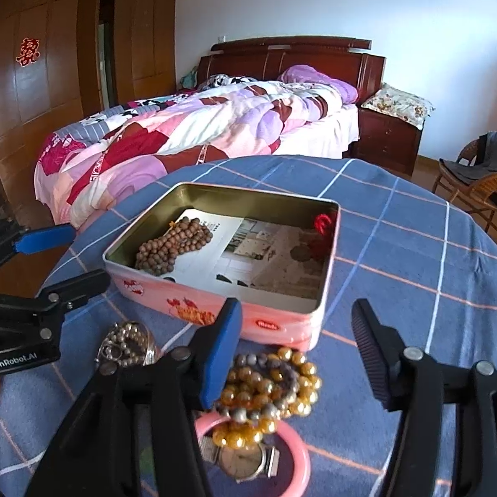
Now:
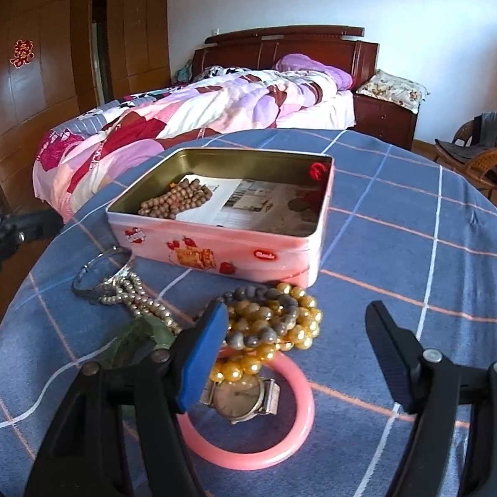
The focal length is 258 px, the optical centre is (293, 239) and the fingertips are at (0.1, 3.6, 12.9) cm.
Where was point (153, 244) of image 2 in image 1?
[153, 297]
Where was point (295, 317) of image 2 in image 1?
[296, 391]
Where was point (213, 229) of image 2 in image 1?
[214, 294]
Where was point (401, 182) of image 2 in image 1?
[407, 225]
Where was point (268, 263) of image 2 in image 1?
[270, 331]
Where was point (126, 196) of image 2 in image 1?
[124, 239]
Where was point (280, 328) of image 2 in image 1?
[281, 403]
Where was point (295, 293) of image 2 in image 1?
[296, 359]
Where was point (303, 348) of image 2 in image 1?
[302, 416]
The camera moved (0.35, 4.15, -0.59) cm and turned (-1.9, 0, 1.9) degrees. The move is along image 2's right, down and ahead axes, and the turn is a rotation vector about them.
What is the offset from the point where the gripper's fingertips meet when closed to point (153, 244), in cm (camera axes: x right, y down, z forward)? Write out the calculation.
Same point in image 1: (153, 297)
Lens distortion: too large to triangulate
Depth by eye: about 19.4 cm
Right of the camera: about -11.7 cm
Down from the camera: about 0.4 cm
From the fingertips = (right, down, depth) - fingertips = (-11.7, 0.4, 19.4) - (0.1, 3.6, 12.9) = (-11.8, -3.2, 6.5) cm
Would closing now pinch that exact spot? no
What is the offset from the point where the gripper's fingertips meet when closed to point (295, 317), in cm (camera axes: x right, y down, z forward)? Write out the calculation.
Same point in image 1: (296, 391)
Lens distortion: too large to triangulate
Depth by eye: about 14.4 cm
Right of the camera: about 0.2 cm
Down from the camera: about 4.5 cm
From the fingertips = (right, down, depth) - fingertips = (0.2, 4.5, 14.4) - (0.1, 3.6, 12.9) = (0.1, 0.9, 1.5) cm
Would closing now pinch that exact spot? maybe
